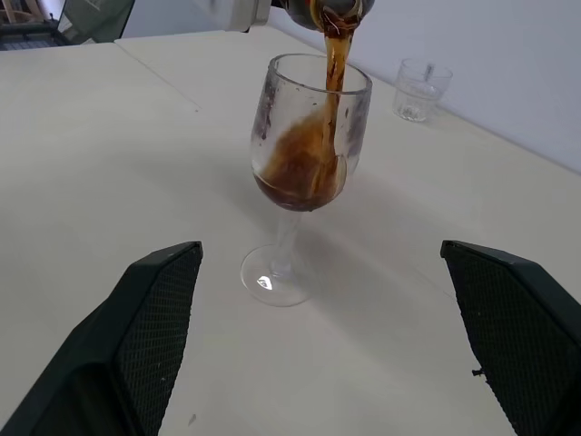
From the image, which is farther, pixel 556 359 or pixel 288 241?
pixel 288 241

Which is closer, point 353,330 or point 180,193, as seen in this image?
point 353,330

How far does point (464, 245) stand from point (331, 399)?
7.53 inches

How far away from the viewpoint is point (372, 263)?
0.347 meters

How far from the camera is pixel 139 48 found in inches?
26.32

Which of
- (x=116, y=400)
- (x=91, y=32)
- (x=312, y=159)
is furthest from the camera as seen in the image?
(x=91, y=32)

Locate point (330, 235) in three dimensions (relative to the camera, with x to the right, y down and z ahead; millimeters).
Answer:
(46, 17, 366)

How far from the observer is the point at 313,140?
0.196 m

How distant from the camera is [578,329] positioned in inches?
2.37

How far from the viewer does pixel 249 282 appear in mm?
308

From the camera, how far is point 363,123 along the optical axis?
204 mm

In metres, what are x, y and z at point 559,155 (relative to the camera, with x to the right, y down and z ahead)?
(0.429, -0.099, 0.553)

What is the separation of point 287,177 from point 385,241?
0.199 meters

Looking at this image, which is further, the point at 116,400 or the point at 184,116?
the point at 184,116

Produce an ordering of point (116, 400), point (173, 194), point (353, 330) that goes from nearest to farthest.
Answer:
point (116, 400) < point (353, 330) < point (173, 194)

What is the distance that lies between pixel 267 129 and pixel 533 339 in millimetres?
166

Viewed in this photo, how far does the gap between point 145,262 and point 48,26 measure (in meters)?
1.195

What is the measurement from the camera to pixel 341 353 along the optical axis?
27.2 cm

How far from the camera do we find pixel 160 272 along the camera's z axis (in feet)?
0.245

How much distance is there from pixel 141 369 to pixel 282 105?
15.5cm

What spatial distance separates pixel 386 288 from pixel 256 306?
12.1 cm

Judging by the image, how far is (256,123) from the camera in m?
0.214

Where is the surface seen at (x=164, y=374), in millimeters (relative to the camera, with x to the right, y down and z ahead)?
(-25, 33, 75)
